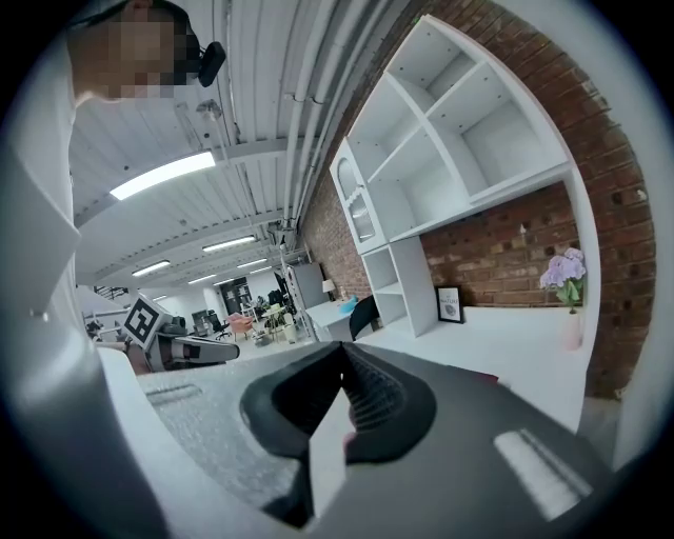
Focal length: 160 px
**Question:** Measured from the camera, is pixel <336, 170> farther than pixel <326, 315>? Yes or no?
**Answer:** No.

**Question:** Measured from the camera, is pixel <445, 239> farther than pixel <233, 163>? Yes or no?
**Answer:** No.

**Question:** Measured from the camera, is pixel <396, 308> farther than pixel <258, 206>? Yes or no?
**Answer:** No.

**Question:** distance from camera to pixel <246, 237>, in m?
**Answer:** 3.51 m.

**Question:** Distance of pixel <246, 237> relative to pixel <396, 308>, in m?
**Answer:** They're about 3.76 m apart.

